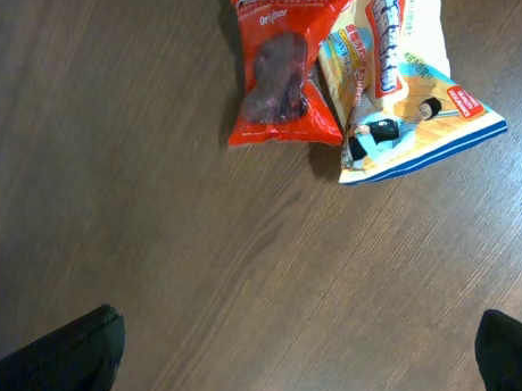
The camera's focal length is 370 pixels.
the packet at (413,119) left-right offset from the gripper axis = Right 8.9 cm.
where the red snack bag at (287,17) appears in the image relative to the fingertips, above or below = Above.
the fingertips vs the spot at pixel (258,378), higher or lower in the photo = Higher.
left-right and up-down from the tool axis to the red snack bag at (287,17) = Left 1.0 cm, then up 7.6 cm.
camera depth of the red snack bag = 28.9 cm.
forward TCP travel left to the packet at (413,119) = 21.6 cm.
